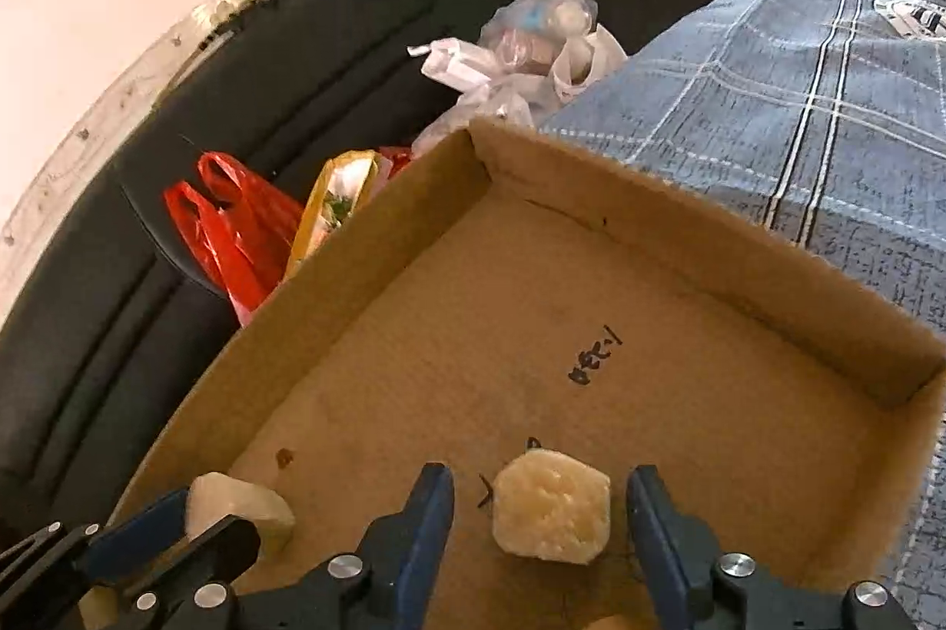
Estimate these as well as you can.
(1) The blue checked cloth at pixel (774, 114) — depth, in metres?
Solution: approx. 0.200 m
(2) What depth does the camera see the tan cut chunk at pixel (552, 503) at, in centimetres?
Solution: approx. 11.2 cm
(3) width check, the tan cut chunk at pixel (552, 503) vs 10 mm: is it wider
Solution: yes
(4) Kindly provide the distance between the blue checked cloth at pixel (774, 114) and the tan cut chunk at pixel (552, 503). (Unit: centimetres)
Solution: approx. 21.8 cm
